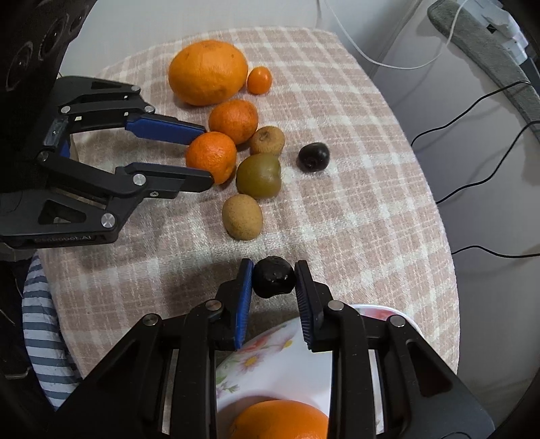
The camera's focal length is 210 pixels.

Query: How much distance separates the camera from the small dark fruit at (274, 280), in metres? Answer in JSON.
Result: {"value_m": 0.109}
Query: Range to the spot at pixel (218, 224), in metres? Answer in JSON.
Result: {"value_m": 0.148}
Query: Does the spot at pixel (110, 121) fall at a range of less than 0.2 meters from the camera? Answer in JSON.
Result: {"value": true}
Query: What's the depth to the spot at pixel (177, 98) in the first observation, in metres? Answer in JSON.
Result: {"value_m": 0.170}
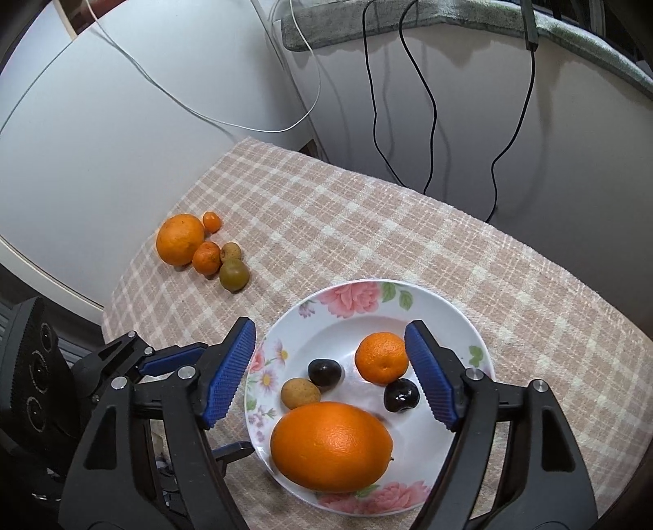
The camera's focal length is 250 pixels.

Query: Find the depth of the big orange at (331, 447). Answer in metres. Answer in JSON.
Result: {"value_m": 0.107}
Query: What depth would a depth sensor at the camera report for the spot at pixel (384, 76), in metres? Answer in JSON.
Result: {"value_m": 0.322}
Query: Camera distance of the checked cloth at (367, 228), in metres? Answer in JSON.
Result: {"value_m": 0.251}
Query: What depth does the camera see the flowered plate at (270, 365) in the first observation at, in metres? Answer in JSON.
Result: {"value_m": 0.112}
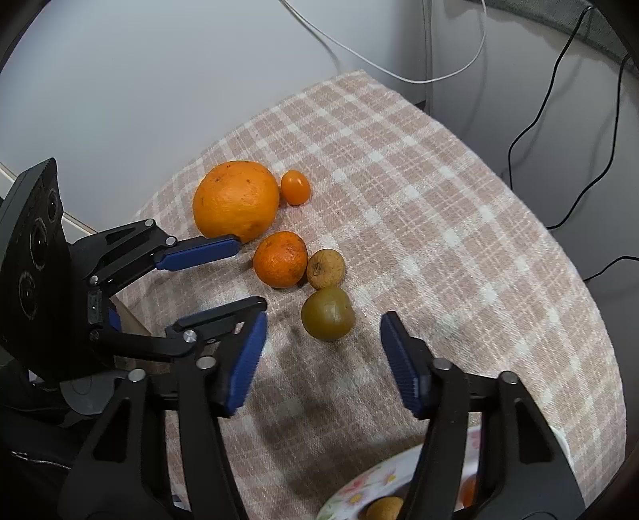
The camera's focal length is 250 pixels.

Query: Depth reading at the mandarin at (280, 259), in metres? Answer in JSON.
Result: {"value_m": 0.157}
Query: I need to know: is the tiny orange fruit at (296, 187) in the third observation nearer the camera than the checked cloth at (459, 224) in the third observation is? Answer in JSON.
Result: {"value": false}
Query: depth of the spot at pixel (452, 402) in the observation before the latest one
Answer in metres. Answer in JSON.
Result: {"value_m": 0.062}
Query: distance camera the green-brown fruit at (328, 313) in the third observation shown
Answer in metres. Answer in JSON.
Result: {"value_m": 0.142}
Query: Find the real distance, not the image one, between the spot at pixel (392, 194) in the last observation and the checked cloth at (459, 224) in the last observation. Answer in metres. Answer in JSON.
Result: {"value_m": 0.058}
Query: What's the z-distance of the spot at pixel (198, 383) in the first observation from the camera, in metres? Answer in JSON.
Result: {"value_m": 0.041}
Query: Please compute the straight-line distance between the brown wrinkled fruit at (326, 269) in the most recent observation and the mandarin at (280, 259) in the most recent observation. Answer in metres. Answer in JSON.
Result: {"value_m": 0.030}
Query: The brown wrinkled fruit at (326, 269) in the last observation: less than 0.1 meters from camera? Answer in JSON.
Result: {"value": false}
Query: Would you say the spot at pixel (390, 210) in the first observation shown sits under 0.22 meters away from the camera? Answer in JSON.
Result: {"value": true}
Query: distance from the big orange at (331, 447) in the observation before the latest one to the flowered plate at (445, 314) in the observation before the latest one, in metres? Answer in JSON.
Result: {"value_m": 0.113}
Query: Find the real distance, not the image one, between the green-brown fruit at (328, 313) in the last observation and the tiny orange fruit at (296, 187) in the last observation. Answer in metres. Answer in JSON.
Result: {"value_m": 0.104}
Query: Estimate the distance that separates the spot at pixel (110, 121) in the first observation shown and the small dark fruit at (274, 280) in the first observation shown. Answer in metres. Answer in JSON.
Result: {"value_m": 0.149}
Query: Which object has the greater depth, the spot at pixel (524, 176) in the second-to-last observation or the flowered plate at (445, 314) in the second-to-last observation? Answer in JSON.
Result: {"value": "spot at pixel (524, 176) in the second-to-last observation"}
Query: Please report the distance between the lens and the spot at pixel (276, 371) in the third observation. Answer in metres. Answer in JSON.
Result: {"value_m": 0.157}
